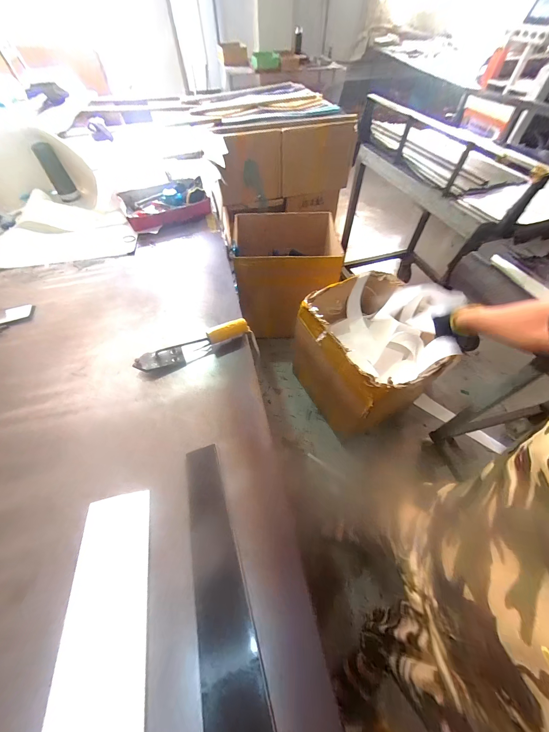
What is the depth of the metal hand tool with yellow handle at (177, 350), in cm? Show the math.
Edge pixels: (136, 369), (249, 326)
True span ~ 29.1 cm
Span in pixels = sqrt((249 - 136)**2 + (369 - 326)**2) = 121 px
Focal length ~ 260 px
Distance = focal length * true span / span in pixels = 260 * 29.1 / 121 = 62.5 cm
